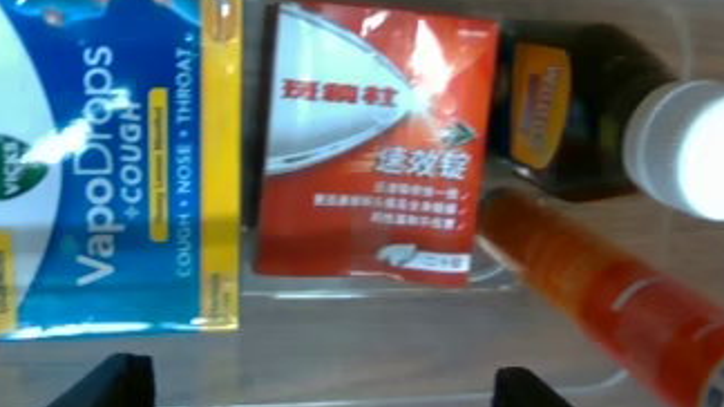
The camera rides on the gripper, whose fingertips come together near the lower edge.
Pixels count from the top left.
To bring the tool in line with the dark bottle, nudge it right.
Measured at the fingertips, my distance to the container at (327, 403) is 20 cm.
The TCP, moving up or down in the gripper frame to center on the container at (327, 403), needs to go 14 cm down.
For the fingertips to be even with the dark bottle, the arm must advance 9 cm.
